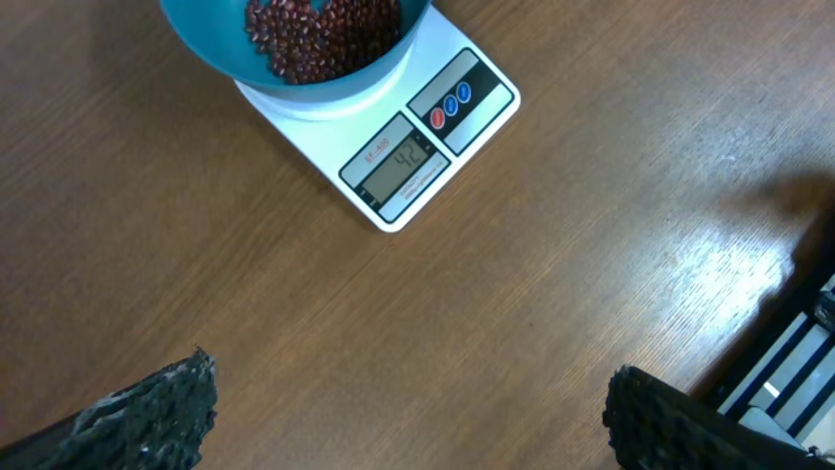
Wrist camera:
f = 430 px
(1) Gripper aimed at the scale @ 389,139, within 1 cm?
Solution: No
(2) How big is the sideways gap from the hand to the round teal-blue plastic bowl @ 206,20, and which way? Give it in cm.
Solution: 13.9 cm left
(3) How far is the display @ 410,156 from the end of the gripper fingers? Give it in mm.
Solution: Approx. 243 mm
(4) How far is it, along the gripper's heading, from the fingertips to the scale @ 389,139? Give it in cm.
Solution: Approx. 24.7 cm
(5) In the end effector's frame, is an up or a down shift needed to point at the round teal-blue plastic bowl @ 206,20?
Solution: Up
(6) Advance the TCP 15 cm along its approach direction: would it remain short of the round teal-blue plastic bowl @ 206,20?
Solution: Yes
